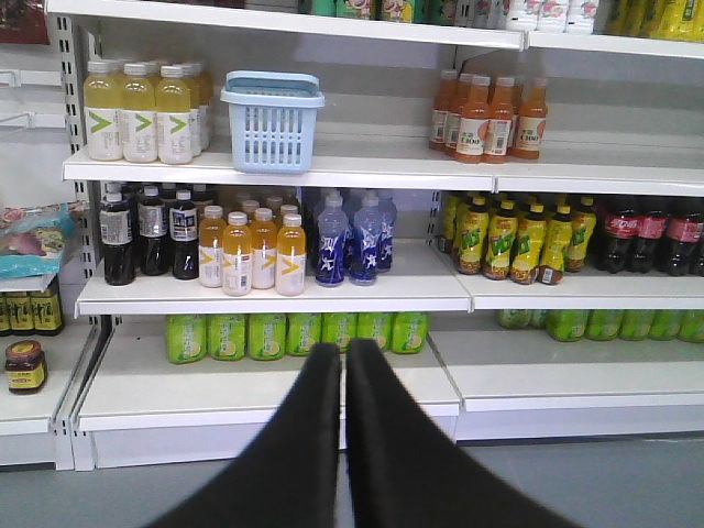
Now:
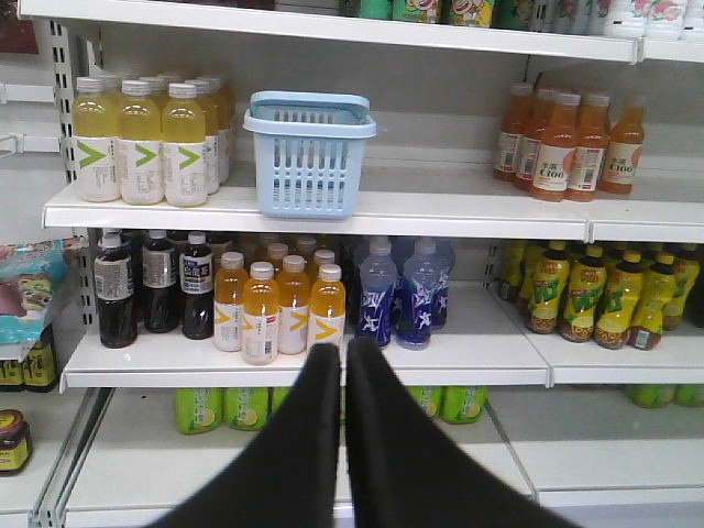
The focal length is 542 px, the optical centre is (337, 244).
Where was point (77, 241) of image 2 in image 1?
[80, 204]
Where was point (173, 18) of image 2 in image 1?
[165, 14]
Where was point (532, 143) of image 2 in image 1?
[456, 117]
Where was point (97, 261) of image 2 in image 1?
[102, 212]
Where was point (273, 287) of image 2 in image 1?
[247, 232]
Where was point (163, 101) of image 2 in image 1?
[156, 80]
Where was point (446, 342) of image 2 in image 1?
[390, 281]
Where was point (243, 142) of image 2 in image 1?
[220, 119]
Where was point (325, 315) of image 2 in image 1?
[289, 254]
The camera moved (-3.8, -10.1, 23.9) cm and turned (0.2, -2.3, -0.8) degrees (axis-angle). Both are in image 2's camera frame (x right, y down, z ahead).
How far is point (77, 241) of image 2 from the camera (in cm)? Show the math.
Same point in image 1: (80, 204)
Lens distortion: small
Without the rotation = (80, 204) rotated by (-0.2, 2.3, 0.8) degrees = (107, 203)
Shift in y = 203 - 241 = -38 px
Pixels from centre = 203 - 244 = -41 px
Depth = (focal length * move down - pixels from centre * move ahead) / shift = (542 * (-10.1) - (-41) * 23.9) / (-38) = (-5474.2 - (-979.9)) / (-38) = -4494.3 / (-38) = 118.3 cm
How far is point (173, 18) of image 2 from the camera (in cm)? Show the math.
Same point in image 1: (165, 14)
Lens distortion: small
Without the rotation = (165, 14) rotated by (-0.2, 2.3, 0.8) degrees = (192, 17)
Shift in x = 192 - 173 = 19 px
Pixels from centre = 192 - 337 = -145 px
Depth = (focal length * move right - pixels from centre * move ahead) / shift = (542 * (-3.8) - (-145) * 23.9) / 19 = (-2059.6 - (-3465.5)) / 19 = 1405.9 / 19 = 74.0 cm
